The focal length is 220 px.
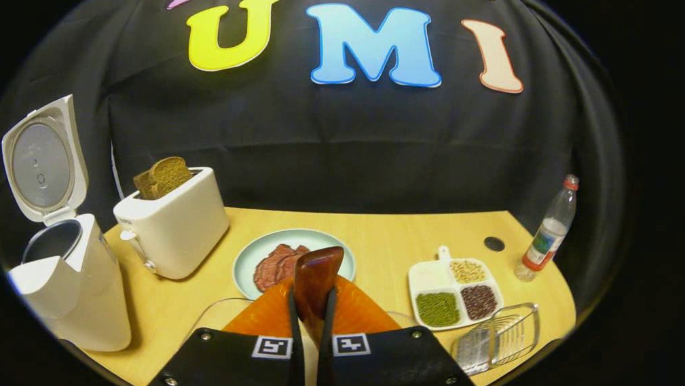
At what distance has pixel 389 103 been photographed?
1.667ft

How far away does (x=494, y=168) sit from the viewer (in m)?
0.560

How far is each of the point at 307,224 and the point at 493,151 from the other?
594 mm

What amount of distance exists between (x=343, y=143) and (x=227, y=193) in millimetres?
398

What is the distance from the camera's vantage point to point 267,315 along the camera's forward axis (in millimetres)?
86

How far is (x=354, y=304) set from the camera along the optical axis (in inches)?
4.01

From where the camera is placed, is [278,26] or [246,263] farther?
[278,26]

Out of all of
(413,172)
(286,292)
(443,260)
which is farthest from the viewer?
(413,172)

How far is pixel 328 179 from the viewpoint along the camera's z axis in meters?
0.600

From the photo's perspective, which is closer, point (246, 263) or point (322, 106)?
point (246, 263)

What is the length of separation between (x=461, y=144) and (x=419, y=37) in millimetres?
360

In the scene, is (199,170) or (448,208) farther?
(448,208)

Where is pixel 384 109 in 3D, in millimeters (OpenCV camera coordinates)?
(114, -238, 516)

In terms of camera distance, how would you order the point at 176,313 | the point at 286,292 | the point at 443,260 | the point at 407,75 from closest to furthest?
the point at 286,292 → the point at 176,313 → the point at 443,260 → the point at 407,75

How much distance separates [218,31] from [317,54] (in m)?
0.317

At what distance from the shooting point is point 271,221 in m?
0.503

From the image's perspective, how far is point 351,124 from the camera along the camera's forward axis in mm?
532

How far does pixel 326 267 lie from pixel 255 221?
1.465ft

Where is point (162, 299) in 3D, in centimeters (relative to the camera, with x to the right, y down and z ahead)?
(-29.9, 21.9, 23.6)

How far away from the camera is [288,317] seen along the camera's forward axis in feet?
0.284

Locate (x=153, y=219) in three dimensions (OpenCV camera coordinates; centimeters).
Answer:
(-26.6, 4.8, 22.1)

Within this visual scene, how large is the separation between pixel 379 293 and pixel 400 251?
0.395 feet

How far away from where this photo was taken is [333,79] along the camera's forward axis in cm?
48.1
